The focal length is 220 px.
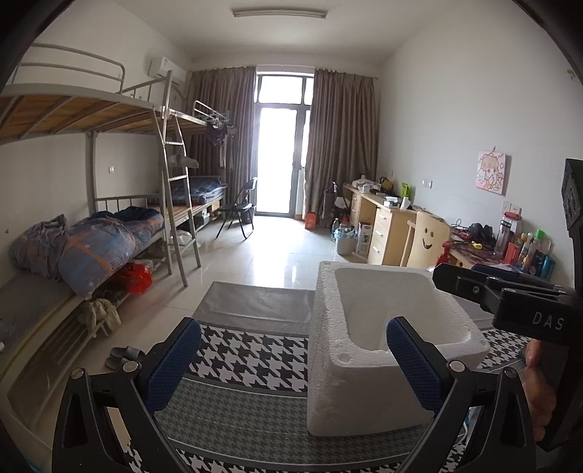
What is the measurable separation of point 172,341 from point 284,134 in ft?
12.857

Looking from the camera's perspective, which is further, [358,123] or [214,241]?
[358,123]

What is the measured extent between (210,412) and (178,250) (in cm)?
163.6

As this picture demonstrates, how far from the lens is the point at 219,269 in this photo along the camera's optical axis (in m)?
2.094

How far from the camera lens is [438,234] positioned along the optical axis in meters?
1.030

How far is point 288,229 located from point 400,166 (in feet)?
6.185

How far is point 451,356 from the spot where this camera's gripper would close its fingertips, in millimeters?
147

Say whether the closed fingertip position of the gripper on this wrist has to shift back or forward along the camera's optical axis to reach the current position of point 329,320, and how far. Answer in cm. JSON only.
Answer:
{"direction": "forward", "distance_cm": 6.2}

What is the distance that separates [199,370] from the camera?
0.288 meters

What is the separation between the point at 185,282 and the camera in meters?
1.746

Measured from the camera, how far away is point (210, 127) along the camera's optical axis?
2.327 m

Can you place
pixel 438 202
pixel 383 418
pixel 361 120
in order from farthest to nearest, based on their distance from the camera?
pixel 361 120, pixel 438 202, pixel 383 418

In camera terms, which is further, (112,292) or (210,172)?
(210,172)

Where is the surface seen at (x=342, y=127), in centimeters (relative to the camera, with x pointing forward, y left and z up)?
(322.5, -81.6, 207.7)

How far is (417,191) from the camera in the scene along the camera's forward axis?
7.260ft

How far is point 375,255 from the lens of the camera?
2077 mm

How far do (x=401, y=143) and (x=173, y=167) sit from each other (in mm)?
2739

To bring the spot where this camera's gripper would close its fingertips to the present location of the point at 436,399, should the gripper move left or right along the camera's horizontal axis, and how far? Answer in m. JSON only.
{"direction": "right", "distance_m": 0.052}

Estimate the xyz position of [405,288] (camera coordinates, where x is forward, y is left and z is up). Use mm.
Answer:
(294, -162, -50)

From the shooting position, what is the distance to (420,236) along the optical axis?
1.226 m

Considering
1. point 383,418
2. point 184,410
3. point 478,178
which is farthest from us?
point 478,178

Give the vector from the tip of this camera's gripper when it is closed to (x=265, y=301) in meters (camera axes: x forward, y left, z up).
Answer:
(0.348, 0.061, -0.068)

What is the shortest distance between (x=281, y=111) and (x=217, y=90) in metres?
1.204

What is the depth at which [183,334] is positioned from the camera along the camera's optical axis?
0.086 m

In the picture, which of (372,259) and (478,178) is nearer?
(478,178)

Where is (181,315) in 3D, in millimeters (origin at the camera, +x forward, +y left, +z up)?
(1411, 794, -441)

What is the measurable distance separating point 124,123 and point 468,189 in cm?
309.8
